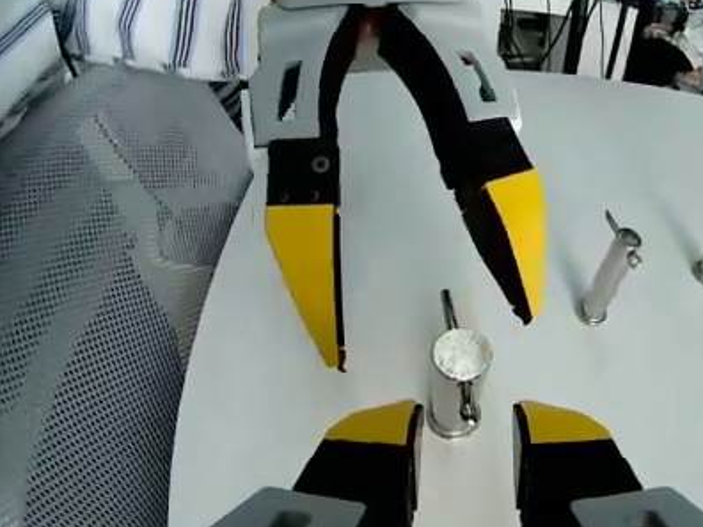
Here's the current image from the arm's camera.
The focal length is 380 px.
pixel (148,212)/pixel (284,11) closer to camera	Pixel (284,11)
Distance (pixel (284,11), pixel (364,295))	15.4 centimetres
more remote of pixel (586,126) and pixel (364,295)	Pixel (586,126)
pixel (648,160) distance to camera	27.0 centimetres
pixel (652,114) z-depth	33.9 centimetres
pixel (412,7) range from camera	12.2 centimetres
distance pixel (652,114) to pixel (148,212)	56.1 centimetres
